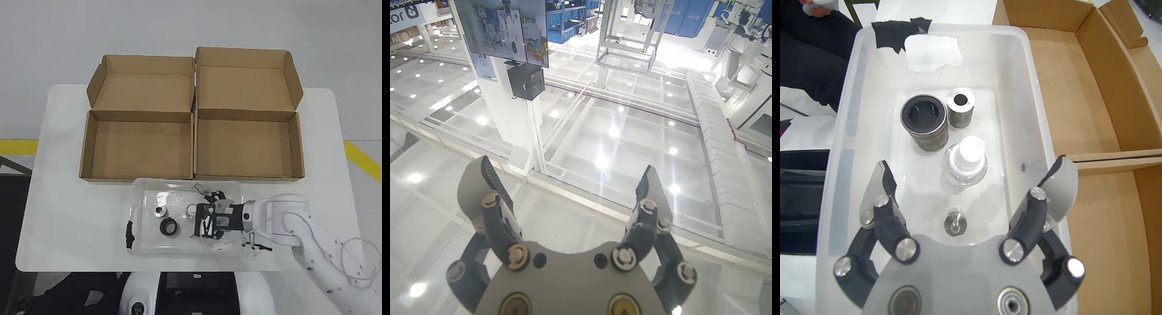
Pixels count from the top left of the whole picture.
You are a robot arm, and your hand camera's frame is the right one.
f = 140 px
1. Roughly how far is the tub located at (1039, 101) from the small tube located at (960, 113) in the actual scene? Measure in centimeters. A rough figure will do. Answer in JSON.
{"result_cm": 9}
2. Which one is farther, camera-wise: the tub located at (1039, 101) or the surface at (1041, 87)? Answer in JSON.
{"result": "surface at (1041, 87)"}
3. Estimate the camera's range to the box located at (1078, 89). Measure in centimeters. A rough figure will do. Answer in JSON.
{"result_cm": 26}
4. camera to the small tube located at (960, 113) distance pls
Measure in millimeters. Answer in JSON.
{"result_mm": 185}
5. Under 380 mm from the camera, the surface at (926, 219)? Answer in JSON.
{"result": true}
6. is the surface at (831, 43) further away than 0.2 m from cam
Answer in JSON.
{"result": true}
